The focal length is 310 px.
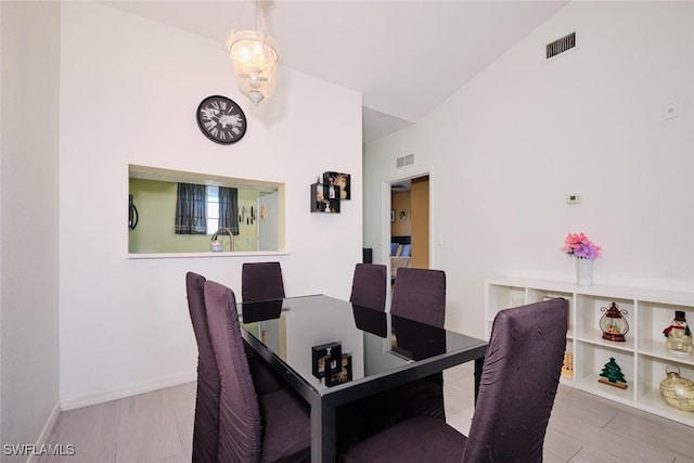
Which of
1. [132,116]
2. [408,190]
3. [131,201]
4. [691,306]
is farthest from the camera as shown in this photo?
[408,190]

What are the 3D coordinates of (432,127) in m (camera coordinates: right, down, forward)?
(1.14, -1.39, 4.17)

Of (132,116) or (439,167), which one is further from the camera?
(439,167)

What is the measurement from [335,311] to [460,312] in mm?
2446

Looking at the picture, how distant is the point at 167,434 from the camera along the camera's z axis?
1.86 m

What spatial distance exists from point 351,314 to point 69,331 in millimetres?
1991

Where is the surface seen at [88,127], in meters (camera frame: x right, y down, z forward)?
(-1.88, -0.76, 2.26)

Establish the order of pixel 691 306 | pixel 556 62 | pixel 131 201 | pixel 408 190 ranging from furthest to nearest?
pixel 408 190 → pixel 131 201 → pixel 556 62 → pixel 691 306

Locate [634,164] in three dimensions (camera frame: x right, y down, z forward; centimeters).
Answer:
(228, -53, 246)

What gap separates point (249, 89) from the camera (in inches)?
76.4

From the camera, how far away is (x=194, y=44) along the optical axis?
2.70m

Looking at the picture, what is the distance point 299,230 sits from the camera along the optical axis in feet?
10.6

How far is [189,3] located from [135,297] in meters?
2.31

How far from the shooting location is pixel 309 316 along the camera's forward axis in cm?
181

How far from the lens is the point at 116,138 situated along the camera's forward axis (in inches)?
92.8

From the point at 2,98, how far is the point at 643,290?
401cm

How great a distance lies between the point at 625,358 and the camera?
8.20 feet

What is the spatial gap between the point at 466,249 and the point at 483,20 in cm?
236

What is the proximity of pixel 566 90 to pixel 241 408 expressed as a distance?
3.54 meters

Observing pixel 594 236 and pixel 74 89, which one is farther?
pixel 594 236

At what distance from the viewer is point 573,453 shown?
5.59ft

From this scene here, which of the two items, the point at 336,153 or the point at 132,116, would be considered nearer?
the point at 132,116

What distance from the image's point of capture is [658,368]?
234 centimetres
